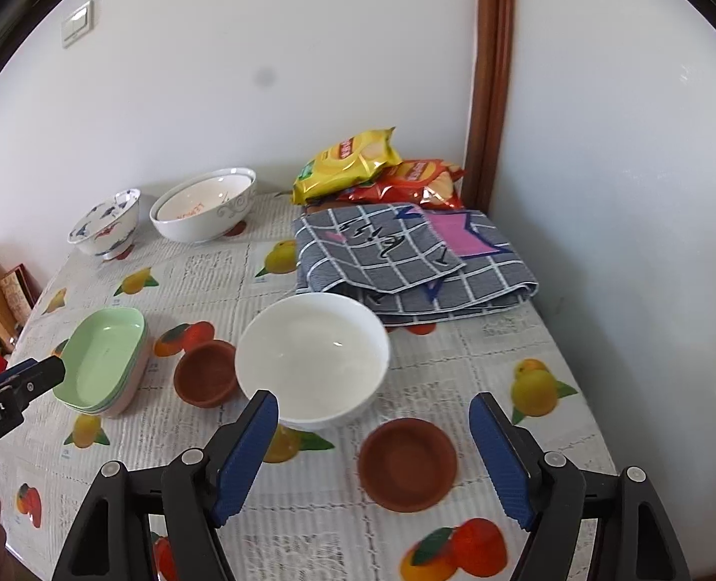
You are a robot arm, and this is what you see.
the surface at column 300, row 561 depth (inches):
6.2
the surface at column 391, row 549 compared to the surface at column 154, row 362, nearer:
surface at column 391, row 549
viewer distance to the surface at column 272, row 541 (inches):
6.6
closer to viewer the surface at column 201, row 299 vs the surface at column 545, row 189:
surface at column 201, row 299
direct distance the surface at column 412, row 441–the surface at column 154, row 362 (inches):
11.3
the surface at column 412, row 441 observed depth (inches):
8.1
